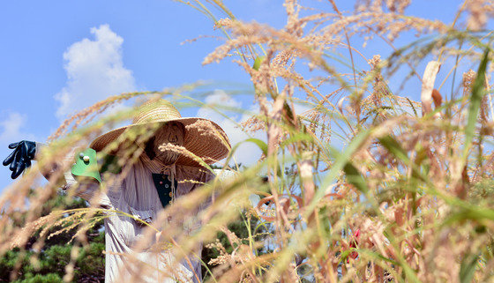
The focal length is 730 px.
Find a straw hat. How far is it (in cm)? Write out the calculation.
Location: (194, 136)
Opposite edges: (97, 137), (229, 145)
Apparent size = sqrt((229 - 97)^2 + (145 - 137)^2) = 132 px
Real size ≈ 40.0 cm
Distance = focal length * real size / apparent size = 730 * 40.0 / 132 = 221.2 cm
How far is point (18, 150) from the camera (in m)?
1.960
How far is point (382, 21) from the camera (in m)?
0.998
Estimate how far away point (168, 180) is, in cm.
231.0
